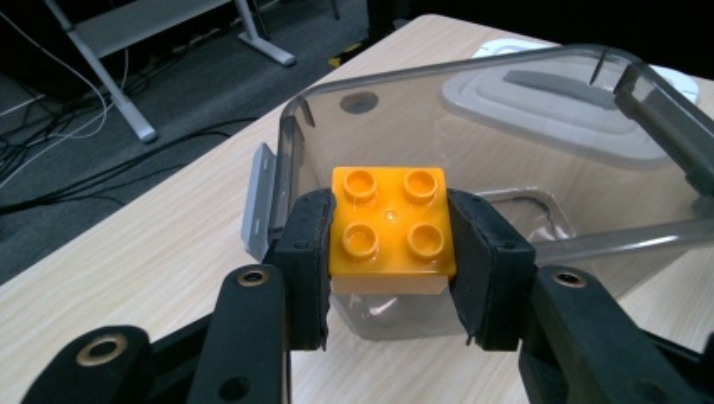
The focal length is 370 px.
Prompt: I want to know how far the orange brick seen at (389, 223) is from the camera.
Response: Approximately 10.0 cm.

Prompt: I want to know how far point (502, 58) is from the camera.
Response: Approximately 25.7 cm.

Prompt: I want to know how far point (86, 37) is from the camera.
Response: Approximately 157.5 cm.

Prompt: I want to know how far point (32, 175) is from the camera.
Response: Approximately 152.2 cm.

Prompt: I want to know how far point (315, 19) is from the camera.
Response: Approximately 217.5 cm.

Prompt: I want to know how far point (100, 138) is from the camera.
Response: Approximately 163.9 cm.

